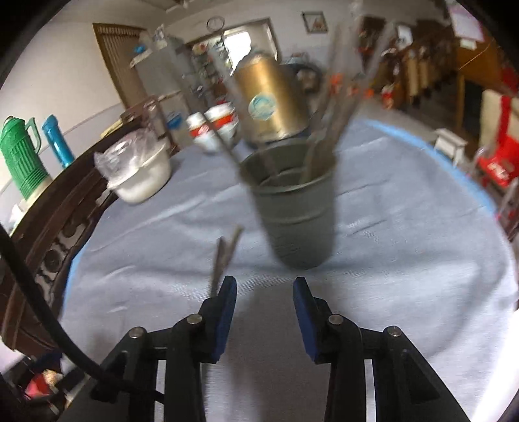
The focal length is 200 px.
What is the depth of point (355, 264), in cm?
17.9
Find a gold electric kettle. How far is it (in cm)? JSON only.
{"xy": [271, 90], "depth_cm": 31.4}
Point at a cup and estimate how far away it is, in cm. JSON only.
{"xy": [296, 214], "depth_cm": 14.3}
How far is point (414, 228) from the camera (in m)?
0.183
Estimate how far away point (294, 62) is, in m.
0.299
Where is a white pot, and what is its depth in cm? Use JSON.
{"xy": [154, 173], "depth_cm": 39.5}
